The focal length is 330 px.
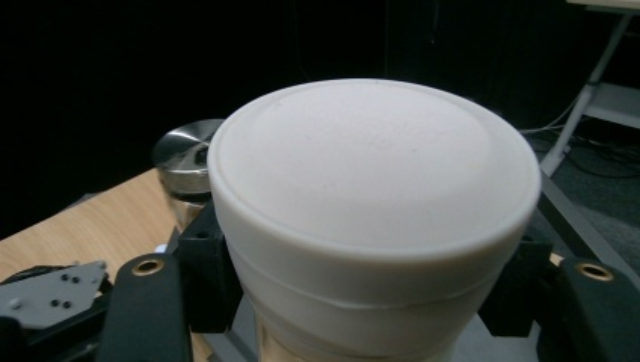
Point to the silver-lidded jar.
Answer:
(186, 156)

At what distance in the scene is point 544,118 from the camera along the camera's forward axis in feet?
5.490

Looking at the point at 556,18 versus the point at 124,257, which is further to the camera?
the point at 556,18

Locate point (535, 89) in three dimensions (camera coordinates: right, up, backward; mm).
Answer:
(1074, 453, -1623)

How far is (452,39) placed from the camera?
64.83 inches

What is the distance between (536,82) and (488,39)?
12.53 inches

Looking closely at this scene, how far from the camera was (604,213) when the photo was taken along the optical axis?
128.9 cm

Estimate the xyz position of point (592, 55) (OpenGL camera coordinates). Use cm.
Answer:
(122.2, 56.3, -145.8)

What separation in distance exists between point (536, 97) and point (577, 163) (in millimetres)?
376

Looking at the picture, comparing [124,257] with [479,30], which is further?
[479,30]

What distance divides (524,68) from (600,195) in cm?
67.3

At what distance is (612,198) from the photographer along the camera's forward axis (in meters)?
1.354

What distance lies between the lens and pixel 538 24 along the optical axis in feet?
4.848

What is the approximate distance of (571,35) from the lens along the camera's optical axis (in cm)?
144.9

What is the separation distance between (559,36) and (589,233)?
1.615 metres

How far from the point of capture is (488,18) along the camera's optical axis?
1538 millimetres

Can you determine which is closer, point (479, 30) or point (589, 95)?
point (589, 95)

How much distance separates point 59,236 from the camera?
342mm
